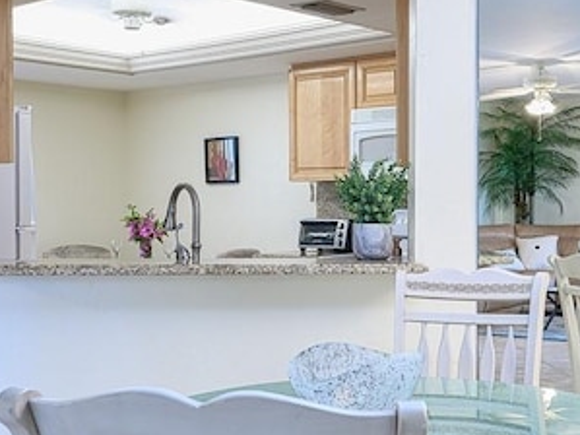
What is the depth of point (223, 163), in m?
6.86
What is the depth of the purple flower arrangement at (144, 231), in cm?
335.5
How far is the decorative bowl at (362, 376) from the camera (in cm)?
160.9
